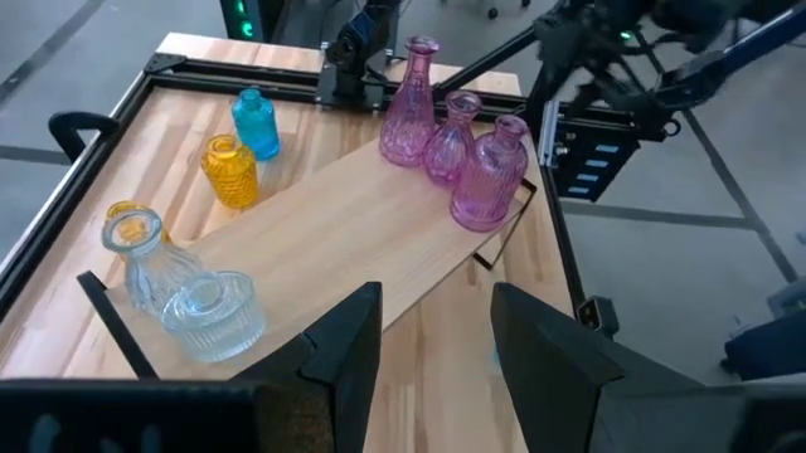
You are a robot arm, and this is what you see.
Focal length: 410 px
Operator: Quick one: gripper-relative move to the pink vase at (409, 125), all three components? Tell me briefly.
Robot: You'd move 0.3 inches to the left, 0.3 inches up and 15.4 inches forward.
